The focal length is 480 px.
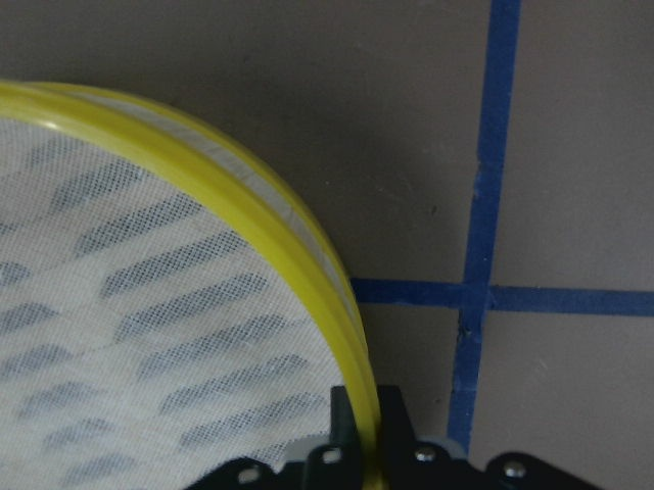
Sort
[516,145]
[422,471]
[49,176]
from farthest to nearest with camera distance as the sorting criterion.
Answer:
[516,145] > [49,176] > [422,471]

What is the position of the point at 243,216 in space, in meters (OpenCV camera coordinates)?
(-0.019, -0.006, 0.104)

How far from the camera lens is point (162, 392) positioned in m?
0.158

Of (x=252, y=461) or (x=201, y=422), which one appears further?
(x=201, y=422)

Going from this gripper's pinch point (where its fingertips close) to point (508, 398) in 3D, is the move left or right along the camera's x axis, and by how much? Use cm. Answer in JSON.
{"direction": "right", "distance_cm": 5.9}

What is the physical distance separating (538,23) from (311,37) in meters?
0.074

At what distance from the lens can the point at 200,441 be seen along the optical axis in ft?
0.527

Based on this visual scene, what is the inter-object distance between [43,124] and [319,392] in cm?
10.6

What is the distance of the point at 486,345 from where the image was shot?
182 millimetres

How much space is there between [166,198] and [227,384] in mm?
63

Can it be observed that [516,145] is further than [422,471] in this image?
Yes

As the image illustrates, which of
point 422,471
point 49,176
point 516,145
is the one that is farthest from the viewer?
point 516,145

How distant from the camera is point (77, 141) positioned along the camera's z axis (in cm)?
13.5

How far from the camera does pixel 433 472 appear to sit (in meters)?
0.106

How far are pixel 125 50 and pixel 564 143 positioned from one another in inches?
6.00

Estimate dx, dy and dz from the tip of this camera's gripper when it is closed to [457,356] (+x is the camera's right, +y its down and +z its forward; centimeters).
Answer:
(3.8, -1.4, 2.3)

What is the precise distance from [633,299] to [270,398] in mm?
136

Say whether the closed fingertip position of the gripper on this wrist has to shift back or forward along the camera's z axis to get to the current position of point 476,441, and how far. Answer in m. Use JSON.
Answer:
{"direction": "forward", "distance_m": 0.033}

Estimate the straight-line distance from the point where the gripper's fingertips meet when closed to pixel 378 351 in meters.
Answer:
0.030

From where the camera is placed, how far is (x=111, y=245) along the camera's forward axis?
147mm

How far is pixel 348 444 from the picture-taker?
0.120m

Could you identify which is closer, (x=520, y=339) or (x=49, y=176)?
(x=49, y=176)

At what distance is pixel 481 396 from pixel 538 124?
0.105 metres

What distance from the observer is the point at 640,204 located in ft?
0.542

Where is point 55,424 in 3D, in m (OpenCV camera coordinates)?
(-0.095, 0.062, 0.164)

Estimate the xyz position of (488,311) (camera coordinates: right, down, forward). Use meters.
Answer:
(0.060, 0.025, 0.178)

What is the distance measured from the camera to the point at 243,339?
0.499ft
